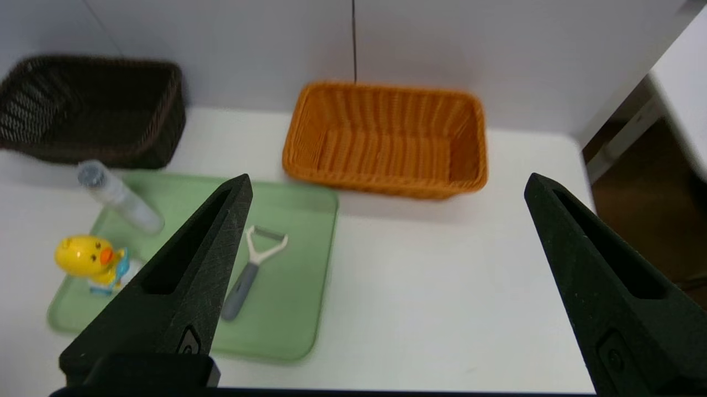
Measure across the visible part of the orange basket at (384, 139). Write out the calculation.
Real span ≈ 29.0 cm
Edge pixels: (288, 133), (485, 148)
Apparent span = √((485 - 288)² + (148 - 133)²) = 198 px
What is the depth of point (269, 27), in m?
0.524
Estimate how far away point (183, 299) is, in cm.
7.0
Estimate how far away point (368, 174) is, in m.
0.593
